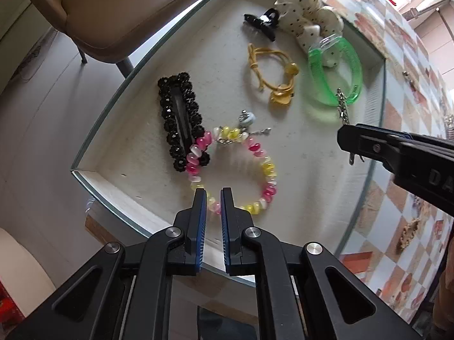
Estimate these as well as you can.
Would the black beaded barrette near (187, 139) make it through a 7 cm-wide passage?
Yes.

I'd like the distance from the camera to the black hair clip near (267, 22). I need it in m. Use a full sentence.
The black hair clip near (267, 22) sits 0.17 m from the camera.

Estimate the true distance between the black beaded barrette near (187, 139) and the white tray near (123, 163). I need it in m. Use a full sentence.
The distance of the black beaded barrette near (187, 139) from the white tray near (123, 163) is about 0.06 m.

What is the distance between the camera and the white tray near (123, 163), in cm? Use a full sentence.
The depth of the white tray near (123, 163) is 15 cm.

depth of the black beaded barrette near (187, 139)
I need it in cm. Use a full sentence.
The black beaded barrette near (187, 139) appears at a camera distance of 15 cm.

